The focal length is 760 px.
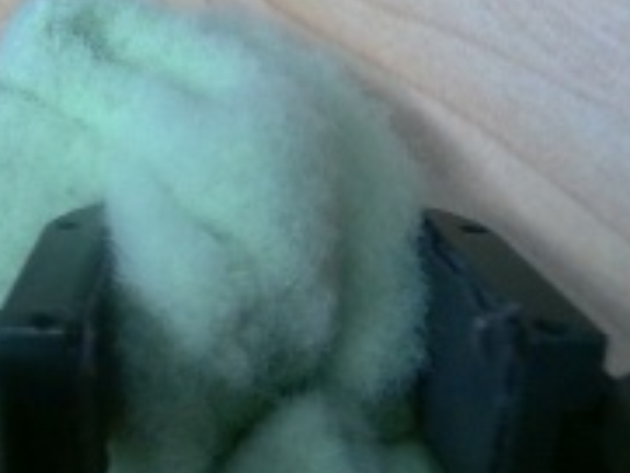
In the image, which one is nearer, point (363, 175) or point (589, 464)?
point (589, 464)

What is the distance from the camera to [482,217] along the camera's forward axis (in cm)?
11.6

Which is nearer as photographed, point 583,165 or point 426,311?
point 426,311

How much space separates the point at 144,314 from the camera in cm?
7.7

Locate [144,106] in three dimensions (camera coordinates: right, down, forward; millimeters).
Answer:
(-20, -15, 86)

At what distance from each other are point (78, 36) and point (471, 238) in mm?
52

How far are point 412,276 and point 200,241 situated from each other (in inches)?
1.03

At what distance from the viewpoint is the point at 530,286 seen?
0.259ft

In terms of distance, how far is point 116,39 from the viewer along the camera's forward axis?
0.090 metres

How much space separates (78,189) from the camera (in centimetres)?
8.8

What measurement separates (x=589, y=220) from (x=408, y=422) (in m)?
0.042

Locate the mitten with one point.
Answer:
(165, 95)

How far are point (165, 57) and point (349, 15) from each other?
0.050 meters

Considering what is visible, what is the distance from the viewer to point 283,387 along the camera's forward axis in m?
0.084

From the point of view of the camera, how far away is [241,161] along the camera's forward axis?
0.262 ft

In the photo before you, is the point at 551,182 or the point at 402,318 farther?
the point at 551,182

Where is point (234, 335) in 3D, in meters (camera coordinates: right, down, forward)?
(-0.008, 0.010, 0.078)

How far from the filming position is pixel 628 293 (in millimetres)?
108
